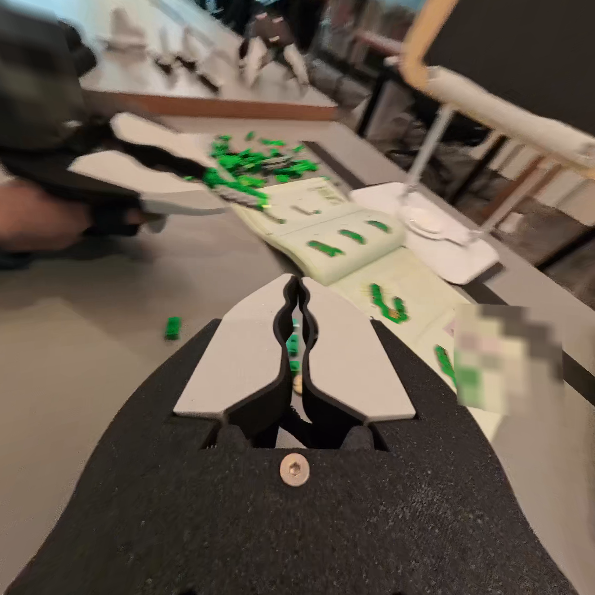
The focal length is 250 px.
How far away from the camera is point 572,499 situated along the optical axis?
7.80 inches

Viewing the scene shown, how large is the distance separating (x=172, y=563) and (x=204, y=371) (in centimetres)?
4.1

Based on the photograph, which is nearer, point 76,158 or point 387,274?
point 76,158

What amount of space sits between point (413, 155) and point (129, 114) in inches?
106.12

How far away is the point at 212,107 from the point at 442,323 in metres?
0.54

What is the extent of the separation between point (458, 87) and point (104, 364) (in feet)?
1.48

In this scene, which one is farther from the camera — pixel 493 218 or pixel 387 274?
pixel 493 218

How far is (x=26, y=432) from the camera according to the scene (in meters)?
0.15

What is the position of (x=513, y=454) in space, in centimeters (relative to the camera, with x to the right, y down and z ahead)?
(18.1, 13.2, 21.0)

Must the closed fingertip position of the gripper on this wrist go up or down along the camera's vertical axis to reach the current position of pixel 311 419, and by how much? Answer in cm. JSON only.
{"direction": "down", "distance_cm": 4.7}

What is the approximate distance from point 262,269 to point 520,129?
1.014 ft

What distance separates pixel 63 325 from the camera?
19.2 cm

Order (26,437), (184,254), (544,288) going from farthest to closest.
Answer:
(544,288) > (184,254) > (26,437)

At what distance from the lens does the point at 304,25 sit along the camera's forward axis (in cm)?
255.2

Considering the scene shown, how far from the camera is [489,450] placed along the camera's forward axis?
0.06m

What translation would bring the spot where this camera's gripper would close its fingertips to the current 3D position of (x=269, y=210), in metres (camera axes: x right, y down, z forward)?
(-0.038, -0.109, 0.198)

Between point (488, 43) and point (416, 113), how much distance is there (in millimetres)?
2210

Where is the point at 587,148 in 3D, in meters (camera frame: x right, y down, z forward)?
(0.268, -0.137, 0.230)

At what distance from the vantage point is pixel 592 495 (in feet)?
0.67

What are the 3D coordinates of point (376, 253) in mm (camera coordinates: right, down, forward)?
(99, -55, 315)

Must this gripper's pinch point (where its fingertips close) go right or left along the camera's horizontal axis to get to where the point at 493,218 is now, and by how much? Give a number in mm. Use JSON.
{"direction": "right", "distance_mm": 275}

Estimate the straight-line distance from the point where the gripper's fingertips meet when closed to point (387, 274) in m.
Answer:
0.20

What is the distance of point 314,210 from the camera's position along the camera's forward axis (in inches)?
14.29

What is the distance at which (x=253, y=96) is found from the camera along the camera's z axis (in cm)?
52.1

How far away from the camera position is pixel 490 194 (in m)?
2.47

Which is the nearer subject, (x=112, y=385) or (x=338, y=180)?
(x=112, y=385)

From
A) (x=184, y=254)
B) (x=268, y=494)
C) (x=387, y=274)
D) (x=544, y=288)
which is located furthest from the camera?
(x=544, y=288)
